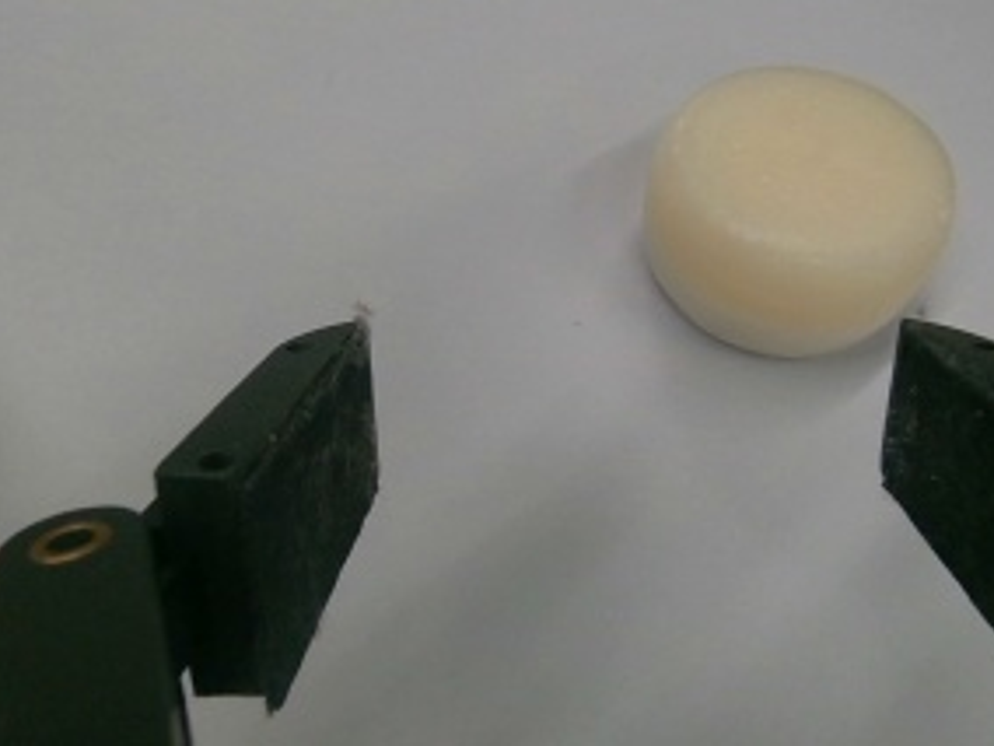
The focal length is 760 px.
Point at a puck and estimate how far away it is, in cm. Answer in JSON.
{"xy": [799, 208], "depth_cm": 15.4}
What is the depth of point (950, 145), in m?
0.214
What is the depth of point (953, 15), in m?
0.248
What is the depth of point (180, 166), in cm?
20.5
